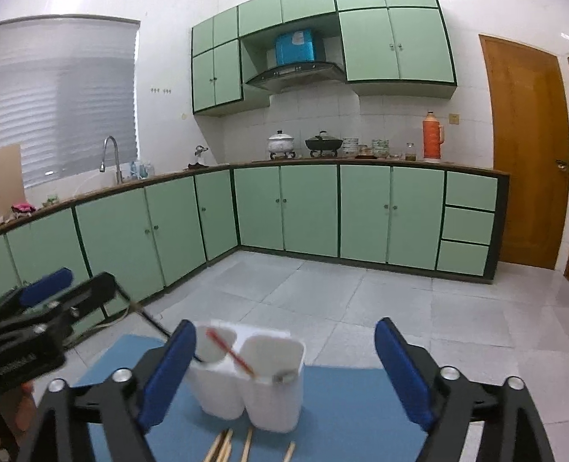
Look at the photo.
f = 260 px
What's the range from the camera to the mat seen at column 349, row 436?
0.24 meters.

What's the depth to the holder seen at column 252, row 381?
0.22 meters.

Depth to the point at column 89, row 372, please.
0.33 meters.

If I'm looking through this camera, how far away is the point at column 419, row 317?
1.20 meters.

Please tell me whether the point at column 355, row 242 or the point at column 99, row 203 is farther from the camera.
The point at column 355, row 242.

